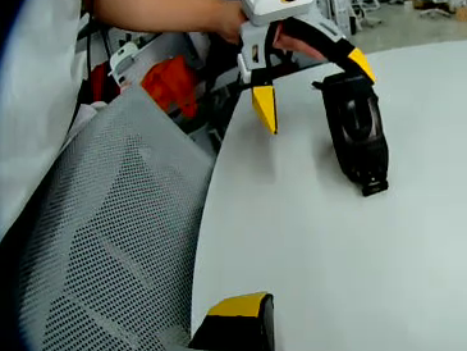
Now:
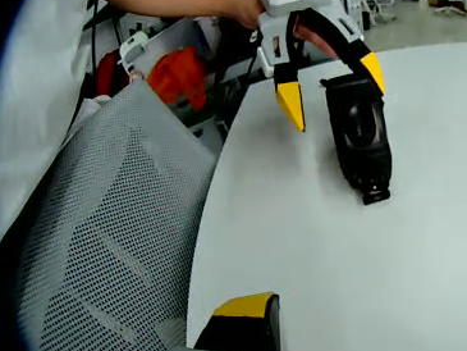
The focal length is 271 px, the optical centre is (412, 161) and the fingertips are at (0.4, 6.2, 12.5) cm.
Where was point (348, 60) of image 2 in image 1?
[338, 60]
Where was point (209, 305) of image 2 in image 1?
[206, 307]
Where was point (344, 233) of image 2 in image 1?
[342, 229]
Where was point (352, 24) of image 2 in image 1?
[334, 27]
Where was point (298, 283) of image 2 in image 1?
[295, 283]
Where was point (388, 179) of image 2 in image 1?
[385, 170]
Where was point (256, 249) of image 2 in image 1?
[257, 246]
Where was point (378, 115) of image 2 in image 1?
[374, 109]
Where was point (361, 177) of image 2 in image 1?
[359, 170]
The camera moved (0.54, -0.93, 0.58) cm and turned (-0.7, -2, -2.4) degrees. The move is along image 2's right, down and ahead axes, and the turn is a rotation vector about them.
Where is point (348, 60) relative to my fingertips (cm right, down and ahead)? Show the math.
Same point in image 1: (338, 60)
Lens distortion: too large to triangulate
Depth by eye ≈ 26.5 cm
Right of the camera ≈ -6.7 cm
Down from the camera ≈ -10.6 cm
Offset = (right, down, depth) - fingertips = (-6.7, -10.6, 26.5) - (0.4, 6.2, 12.5) = (-7.1, -16.8, 14.0) cm
Is that point where the fingertips would close? no
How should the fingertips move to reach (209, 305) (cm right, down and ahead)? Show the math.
Same point in image 1: (206, 307)
Lens distortion: too large to triangulate
Depth by eye ≈ 14.4 cm
Right of the camera ≈ -15.9 cm
Down from the camera ≈ 11.2 cm
Offset = (right, down, depth) - fingertips = (-15.9, 11.2, 14.4) - (0.4, 6.2, 12.5) = (-16.3, 5.0, 1.9) cm
Is that point where the fingertips would close? no
